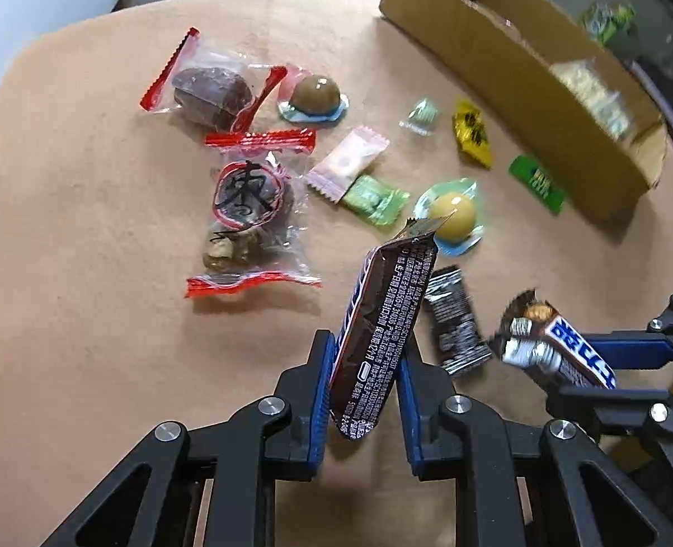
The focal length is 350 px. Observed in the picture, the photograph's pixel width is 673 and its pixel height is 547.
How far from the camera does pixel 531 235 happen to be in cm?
19.6

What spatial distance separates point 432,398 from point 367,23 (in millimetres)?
281

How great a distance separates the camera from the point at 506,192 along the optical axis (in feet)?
0.662

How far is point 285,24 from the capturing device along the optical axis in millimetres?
212

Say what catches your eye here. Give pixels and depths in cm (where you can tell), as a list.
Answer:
- green sachet (539, 184): 20.8 cm
- tan table (64, 271)
- brown chocolate bar (382, 333): 10.1 cm
- open cardboard box (517, 70): 17.9 cm

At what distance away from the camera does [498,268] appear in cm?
18.3

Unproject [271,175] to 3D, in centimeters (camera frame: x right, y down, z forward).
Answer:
(-3.0, -4.5, 15.3)

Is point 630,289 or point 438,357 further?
point 630,289

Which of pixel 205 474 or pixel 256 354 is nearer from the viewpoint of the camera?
pixel 205 474

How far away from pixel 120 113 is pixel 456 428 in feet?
0.766

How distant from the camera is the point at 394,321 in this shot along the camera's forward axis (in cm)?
10.1

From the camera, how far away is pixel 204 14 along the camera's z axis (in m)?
0.203

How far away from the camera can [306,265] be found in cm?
16.3

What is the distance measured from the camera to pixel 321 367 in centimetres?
9.7

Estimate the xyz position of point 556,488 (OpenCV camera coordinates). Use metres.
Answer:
(0.043, 0.045, 0.049)

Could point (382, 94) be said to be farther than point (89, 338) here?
Yes

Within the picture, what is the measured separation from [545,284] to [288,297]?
0.154 meters

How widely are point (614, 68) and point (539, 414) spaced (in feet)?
1.106
